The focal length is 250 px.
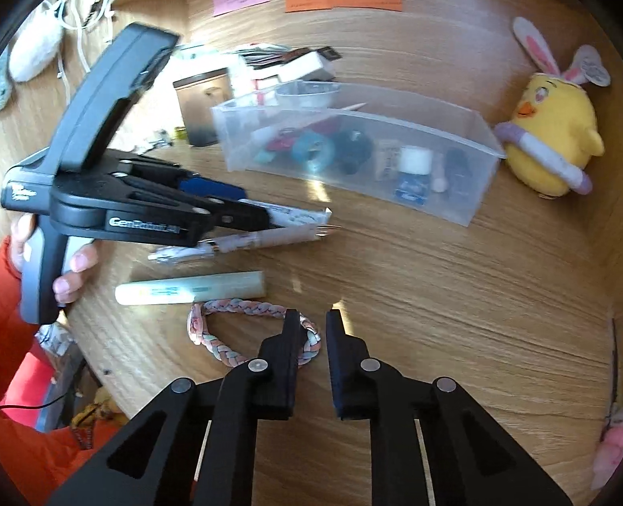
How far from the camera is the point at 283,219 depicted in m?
0.17

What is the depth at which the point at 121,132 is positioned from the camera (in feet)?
1.12

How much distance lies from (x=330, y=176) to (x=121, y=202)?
17.1cm

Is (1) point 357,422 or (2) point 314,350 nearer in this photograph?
(1) point 357,422

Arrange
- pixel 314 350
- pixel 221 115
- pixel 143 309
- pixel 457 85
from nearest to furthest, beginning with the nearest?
1. pixel 314 350
2. pixel 143 309
3. pixel 221 115
4. pixel 457 85

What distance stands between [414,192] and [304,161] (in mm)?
99

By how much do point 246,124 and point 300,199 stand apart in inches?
3.56

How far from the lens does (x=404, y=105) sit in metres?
0.26

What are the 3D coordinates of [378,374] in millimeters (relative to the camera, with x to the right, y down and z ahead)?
(22, 39, 71)

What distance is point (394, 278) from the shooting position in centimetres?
14.9

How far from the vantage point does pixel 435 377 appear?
0.10m

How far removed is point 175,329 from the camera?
5.07 inches

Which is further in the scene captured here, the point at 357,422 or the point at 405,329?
the point at 405,329

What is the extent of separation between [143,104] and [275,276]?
1.651 ft

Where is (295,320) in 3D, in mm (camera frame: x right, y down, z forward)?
(-7, 29, 104)

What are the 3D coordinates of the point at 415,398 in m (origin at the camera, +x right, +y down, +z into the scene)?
(0.033, 0.046, 0.064)

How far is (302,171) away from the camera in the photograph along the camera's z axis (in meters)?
0.22

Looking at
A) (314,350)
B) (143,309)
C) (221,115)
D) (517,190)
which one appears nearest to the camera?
(314,350)

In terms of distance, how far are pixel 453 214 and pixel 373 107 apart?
0.19m

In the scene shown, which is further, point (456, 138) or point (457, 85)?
point (457, 85)

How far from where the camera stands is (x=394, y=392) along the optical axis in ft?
0.21

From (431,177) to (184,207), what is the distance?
0.17 metres

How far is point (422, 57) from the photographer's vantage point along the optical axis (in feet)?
0.89
